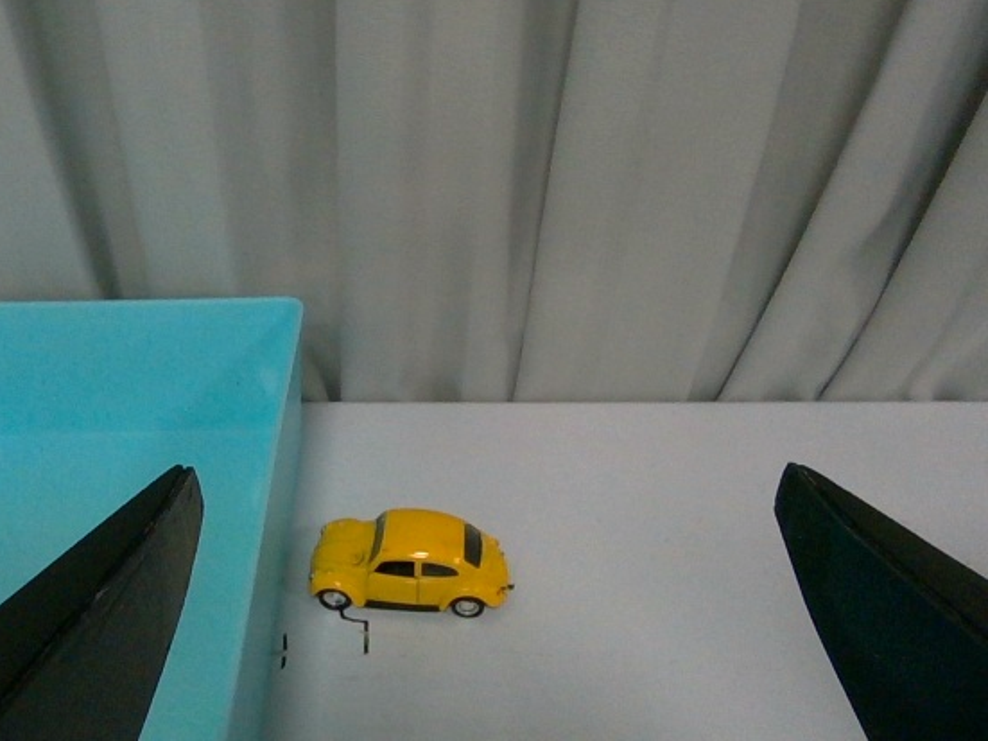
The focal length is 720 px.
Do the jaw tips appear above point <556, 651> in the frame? Yes.
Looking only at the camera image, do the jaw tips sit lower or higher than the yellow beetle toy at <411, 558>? In the camera image, the jaw tips appear higher than the yellow beetle toy at <411, 558>.
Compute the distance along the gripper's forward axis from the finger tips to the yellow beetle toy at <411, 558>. 0.175m along the approach axis.
